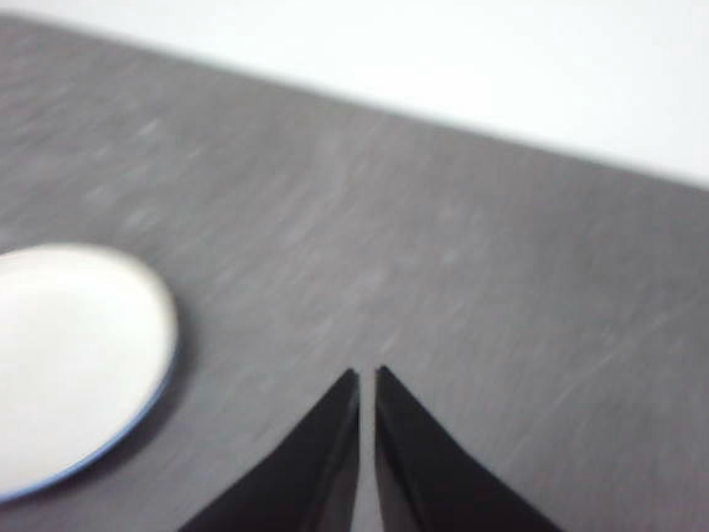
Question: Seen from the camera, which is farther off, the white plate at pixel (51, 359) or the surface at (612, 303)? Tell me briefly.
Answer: I'd go with the surface at (612, 303).

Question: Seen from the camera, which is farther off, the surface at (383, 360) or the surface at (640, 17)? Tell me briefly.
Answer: I'd go with the surface at (640, 17).

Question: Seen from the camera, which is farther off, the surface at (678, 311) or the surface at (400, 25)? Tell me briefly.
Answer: I'd go with the surface at (400, 25).

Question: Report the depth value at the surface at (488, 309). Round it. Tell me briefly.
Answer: Somewhere near 21 inches.

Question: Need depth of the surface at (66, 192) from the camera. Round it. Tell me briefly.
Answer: It's about 23 inches away.

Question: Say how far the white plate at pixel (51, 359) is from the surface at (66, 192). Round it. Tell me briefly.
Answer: About 9 inches apart.

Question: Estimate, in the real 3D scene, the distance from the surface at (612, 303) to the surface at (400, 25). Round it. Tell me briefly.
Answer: roughly 17 inches

